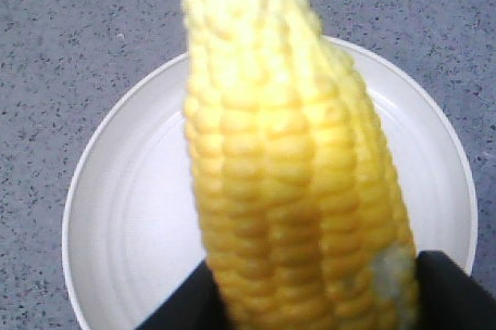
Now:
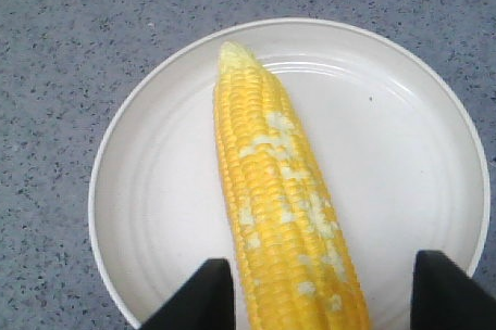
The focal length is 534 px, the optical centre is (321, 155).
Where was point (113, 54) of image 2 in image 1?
[83, 69]
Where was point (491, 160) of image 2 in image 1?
[474, 159]
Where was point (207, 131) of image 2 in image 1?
[181, 147]
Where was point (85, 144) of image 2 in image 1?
[59, 166]
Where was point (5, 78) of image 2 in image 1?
out of view
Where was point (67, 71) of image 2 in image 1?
[38, 89]
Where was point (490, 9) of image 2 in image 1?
out of view
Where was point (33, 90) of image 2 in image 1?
[4, 112]
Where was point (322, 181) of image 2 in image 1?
hidden
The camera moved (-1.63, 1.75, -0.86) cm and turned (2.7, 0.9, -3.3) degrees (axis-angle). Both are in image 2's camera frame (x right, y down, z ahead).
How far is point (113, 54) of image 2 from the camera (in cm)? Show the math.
In image 1: (83, 69)
Lens distortion: small
Without the rotation = (83, 69) rotated by (-2.7, -0.9, 3.3) degrees = (79, 80)
Disparity in x = 79 − 113 = -34 px
Pixels from centre = 79 − 321 = -242 px
Depth = (focal length × move right − pixels from centre × move ahead) / disparity = (534 × (-1.63) − (-242) × (-0.86)) / (-34) = (-870.42 − 208.12) / (-34) = -1078.54 / (-34) = 31.7 cm
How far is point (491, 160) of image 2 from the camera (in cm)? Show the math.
In image 1: (474, 159)
Lens distortion: small
Without the rotation = (474, 159) rotated by (-2.7, -0.9, 3.3) degrees = (464, 193)
Disparity in y = 193 − 160 = 33 px
Pixels from centre = 193 − 155 = 38 px
Depth = (focal length × move down − pixels from centre × move ahead) / disparity = (534 × 1.75 − 38 × (-0.86)) / 33 = (934.5 − (-32.68)) / 33 = 967.18 / 33 = 29.3 cm
